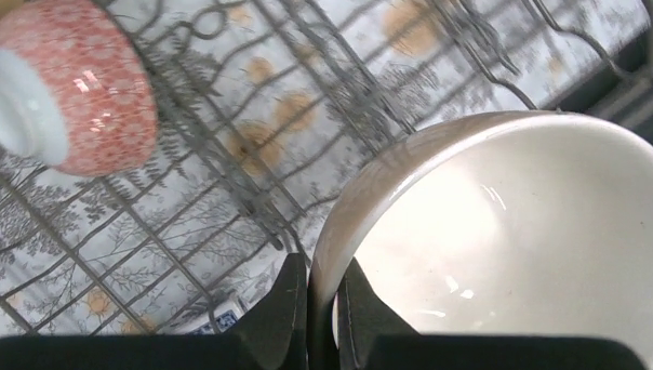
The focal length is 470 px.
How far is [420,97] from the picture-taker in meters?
0.348

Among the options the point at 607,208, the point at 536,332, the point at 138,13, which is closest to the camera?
the point at 607,208

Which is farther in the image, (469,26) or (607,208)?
(469,26)

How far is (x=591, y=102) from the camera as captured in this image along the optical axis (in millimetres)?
354

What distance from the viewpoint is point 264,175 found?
35.4cm

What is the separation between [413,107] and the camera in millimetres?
349

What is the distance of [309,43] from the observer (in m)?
0.340

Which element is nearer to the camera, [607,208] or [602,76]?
[607,208]

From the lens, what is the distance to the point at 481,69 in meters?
0.346

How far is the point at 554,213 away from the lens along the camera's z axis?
163 mm

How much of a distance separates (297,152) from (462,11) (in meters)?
0.158

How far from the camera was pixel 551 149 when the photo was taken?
0.464 feet

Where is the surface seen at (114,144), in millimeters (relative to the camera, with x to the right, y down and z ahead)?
(-123, -23, 272)

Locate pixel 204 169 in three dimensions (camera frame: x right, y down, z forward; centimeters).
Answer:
(-9.1, -1.2, 35.2)

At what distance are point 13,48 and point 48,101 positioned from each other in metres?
0.033

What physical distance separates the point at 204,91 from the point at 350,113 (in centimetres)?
10.8

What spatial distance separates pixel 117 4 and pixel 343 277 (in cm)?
30.8

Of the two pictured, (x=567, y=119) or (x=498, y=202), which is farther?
(x=498, y=202)

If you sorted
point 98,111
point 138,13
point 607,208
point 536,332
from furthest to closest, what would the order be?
point 138,13
point 98,111
point 536,332
point 607,208

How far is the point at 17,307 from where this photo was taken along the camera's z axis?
14.38 inches

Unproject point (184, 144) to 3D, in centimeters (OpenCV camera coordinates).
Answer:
(-10.5, -3.0, 34.9)

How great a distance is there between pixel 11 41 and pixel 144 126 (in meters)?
0.077

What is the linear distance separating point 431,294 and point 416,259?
1.6cm
